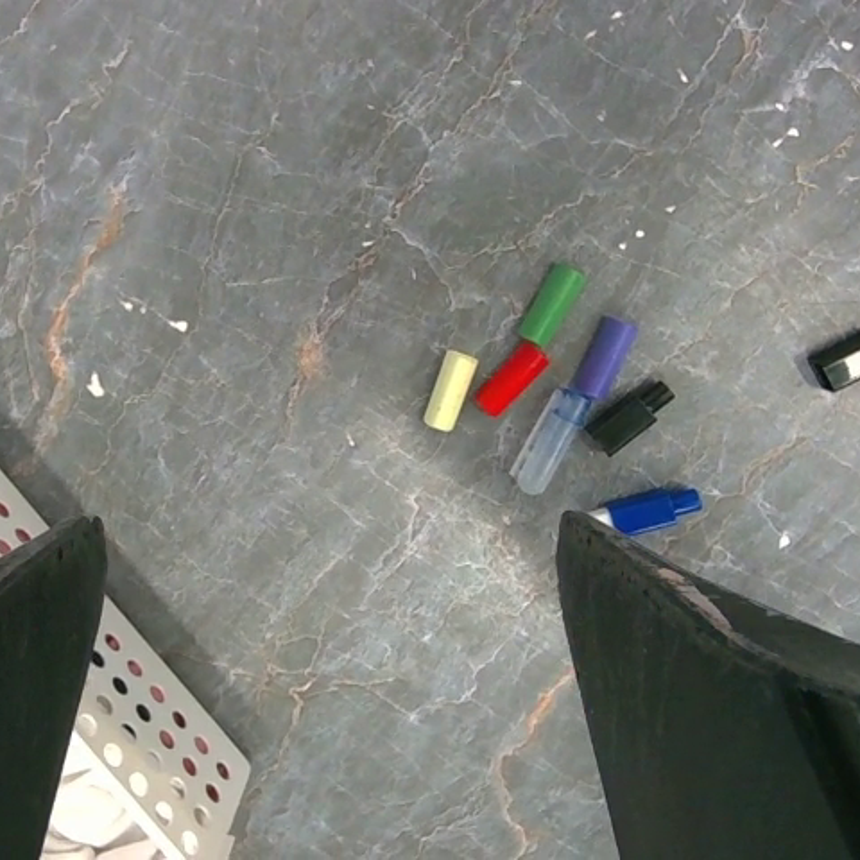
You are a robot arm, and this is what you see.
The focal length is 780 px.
> How much do the fingers need to go left or right to get in line with the yellow cap at (455, 377)?
Options: right 2 inches | left 2 inches
right 2 inches
> Robot, how far forward along the approach axis is the yellow cap at (455, 377) from your fingertips?
Options: 10 inches | 5 inches | 1 inch | 2 inches
5 inches
> Are the gripper fingertips closer than 17 inches to the blue cap at (645, 511)?
Options: No | Yes
Yes
> Which side of the fingers is the black cap at (619, 425) on, and how far over?
Options: left 4 inches | right 4 inches
right 4 inches
> how far is the hand from the purple cap at (613, 339) at the finger tips
Options: 7 inches | 11 inches
7 inches
> Robot, how far forward along the approach axis is the green cap at (561, 291) from your fingertips?
Options: 3 inches | 16 inches | 9 inches | 6 inches
6 inches
> Quick one: fingertip distance to the red cap at (524, 366)?
Options: 11 inches | 7 inches | 17 inches
7 inches
> How far must you still advance to be level with the black cap at (619, 425)?
Options: 4 inches | 8 inches | 14 inches | 24 inches
4 inches
